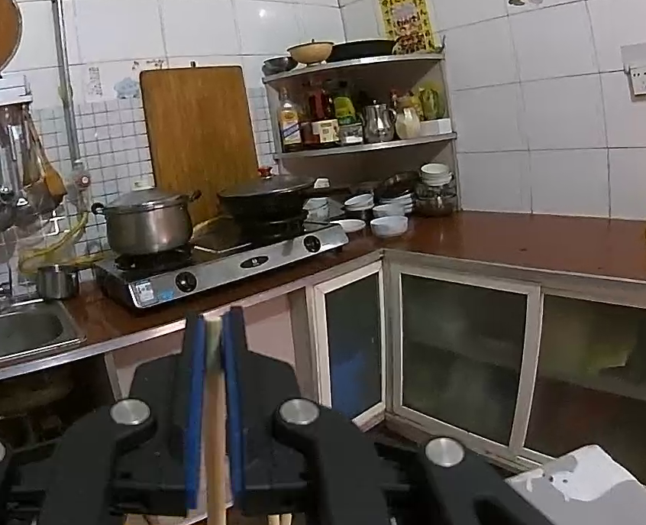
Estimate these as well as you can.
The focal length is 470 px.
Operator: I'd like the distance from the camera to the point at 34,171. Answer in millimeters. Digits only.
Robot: 1237
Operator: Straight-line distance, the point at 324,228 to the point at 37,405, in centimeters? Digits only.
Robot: 96.8
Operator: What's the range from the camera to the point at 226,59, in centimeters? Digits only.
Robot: 169.3
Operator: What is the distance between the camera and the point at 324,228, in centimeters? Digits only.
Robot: 146.4
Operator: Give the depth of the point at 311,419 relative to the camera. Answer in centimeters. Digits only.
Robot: 8.3
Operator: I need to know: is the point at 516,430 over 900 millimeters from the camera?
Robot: yes
